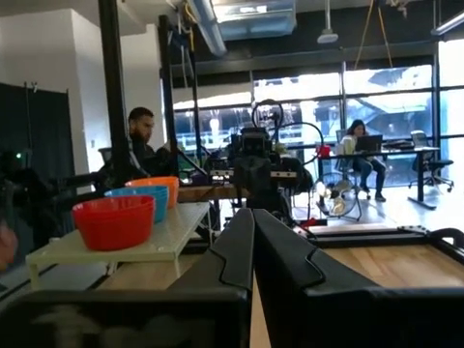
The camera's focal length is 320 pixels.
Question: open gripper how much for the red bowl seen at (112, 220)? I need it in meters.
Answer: 0.101 m

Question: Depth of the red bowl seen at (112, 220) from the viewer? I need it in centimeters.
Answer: 42.0 cm

